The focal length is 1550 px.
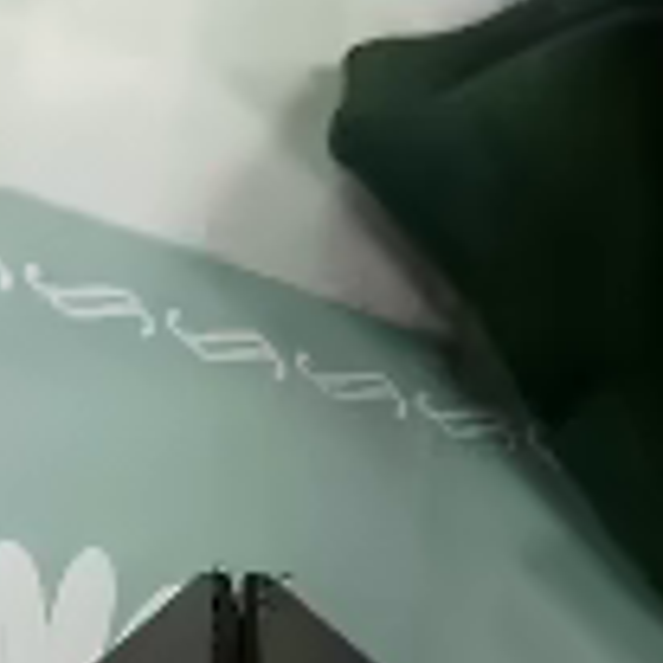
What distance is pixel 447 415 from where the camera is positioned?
37.9cm

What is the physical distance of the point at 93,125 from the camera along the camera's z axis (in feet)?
1.12

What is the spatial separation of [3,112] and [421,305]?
113 millimetres

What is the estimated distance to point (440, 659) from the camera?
0.37 meters

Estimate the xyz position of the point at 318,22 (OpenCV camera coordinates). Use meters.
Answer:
(-0.003, -0.075, 0.377)

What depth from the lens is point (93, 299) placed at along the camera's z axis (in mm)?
334

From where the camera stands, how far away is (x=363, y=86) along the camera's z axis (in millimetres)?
375

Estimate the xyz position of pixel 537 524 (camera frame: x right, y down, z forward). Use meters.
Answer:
(0.052, 0.049, 0.389)

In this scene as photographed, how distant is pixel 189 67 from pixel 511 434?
0.396 feet

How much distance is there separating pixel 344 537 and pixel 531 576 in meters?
0.06

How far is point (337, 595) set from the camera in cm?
35.5

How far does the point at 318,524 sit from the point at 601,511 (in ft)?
0.28

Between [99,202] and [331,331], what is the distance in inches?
2.52

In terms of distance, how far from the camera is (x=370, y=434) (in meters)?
0.37

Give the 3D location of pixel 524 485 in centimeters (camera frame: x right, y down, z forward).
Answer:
(4.8, 3.9, 38.9)

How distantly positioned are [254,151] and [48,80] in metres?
0.05

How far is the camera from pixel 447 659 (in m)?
0.37

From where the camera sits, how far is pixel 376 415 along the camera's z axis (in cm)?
36.8
